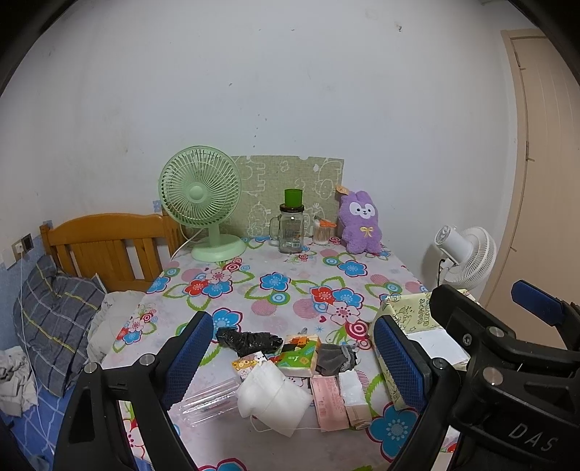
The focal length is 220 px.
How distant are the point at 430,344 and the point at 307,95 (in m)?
0.758

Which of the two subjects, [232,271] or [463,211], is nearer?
[232,271]

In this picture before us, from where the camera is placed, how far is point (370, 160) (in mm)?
707

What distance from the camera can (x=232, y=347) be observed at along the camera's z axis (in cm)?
32.6

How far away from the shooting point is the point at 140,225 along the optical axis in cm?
68.5

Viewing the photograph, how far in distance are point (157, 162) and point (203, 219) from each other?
353 mm

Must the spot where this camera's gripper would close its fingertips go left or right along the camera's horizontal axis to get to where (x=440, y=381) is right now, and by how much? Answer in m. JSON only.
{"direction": "right", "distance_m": 0.052}

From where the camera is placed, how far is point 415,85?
0.571 meters

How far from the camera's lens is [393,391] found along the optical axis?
0.807ft

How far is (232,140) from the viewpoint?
2.092 ft

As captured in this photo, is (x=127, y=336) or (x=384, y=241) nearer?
(x=127, y=336)

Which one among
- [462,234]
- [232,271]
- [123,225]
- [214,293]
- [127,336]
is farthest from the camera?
[462,234]

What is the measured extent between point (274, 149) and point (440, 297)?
0.691m

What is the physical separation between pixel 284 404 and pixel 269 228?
2.050 ft

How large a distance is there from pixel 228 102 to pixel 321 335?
0.712m

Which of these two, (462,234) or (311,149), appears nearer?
(311,149)

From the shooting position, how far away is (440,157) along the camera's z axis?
706 millimetres

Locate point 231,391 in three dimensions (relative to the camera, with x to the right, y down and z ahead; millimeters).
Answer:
(-87, 196, 265)

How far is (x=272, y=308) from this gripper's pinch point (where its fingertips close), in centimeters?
32.8

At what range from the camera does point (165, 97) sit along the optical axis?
53.0 centimetres

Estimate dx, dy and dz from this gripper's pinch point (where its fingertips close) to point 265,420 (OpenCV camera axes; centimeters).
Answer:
(-3.3, 16.9, 8.4)

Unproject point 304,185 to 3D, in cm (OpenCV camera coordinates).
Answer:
(3.9, -22.9, 73.1)

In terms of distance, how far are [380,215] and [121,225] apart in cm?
100.1

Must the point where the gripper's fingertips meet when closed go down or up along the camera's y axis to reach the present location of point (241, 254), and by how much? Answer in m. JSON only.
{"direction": "up", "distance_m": 0.031}

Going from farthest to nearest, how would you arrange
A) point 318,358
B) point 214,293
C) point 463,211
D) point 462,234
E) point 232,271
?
point 463,211
point 462,234
point 232,271
point 214,293
point 318,358

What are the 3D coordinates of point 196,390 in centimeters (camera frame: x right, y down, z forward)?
(-14.1, 20.0, 26.1)

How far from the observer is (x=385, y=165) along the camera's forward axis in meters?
0.715
